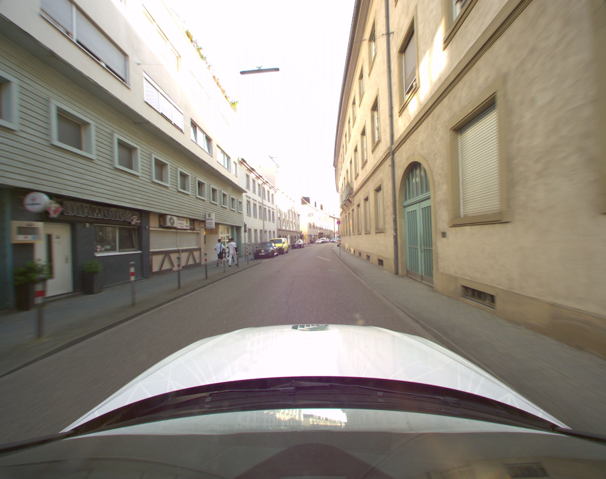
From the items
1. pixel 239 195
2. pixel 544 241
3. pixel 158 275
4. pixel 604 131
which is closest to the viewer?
pixel 604 131

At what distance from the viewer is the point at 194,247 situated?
46.1 feet

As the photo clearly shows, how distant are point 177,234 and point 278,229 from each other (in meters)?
26.9

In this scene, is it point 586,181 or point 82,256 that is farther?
point 82,256

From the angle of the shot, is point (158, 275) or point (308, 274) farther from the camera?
point (158, 275)

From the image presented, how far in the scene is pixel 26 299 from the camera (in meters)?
5.48

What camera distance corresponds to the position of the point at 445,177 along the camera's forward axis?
556cm

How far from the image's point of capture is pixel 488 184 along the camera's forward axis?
442cm

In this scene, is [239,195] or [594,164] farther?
[239,195]

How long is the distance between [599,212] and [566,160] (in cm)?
76

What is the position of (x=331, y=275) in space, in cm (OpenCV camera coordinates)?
(98, 154, 935)

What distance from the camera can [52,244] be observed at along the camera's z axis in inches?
254

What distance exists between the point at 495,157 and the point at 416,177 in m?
3.77

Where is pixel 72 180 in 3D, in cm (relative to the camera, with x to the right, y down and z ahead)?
(-677, -164, 655)

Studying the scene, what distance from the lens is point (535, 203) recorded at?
328 cm

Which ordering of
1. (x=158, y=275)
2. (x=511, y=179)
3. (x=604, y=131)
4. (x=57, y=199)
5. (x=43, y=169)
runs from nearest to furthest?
1. (x=604, y=131)
2. (x=511, y=179)
3. (x=43, y=169)
4. (x=57, y=199)
5. (x=158, y=275)

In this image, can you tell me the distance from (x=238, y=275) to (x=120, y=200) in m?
5.18

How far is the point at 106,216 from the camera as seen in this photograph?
780 centimetres

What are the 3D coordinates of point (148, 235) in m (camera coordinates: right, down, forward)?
(-6.91, -0.12, 9.85)

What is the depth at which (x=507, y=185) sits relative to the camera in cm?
374

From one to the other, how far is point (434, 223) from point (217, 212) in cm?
1460

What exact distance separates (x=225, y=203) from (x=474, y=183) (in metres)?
17.2

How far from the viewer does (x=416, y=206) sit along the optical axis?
25.2 feet
